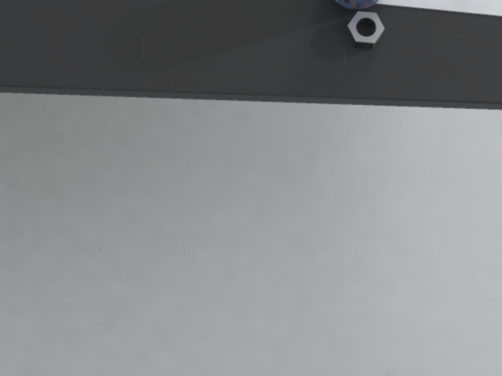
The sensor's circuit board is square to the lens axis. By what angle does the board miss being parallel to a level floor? 11 deg
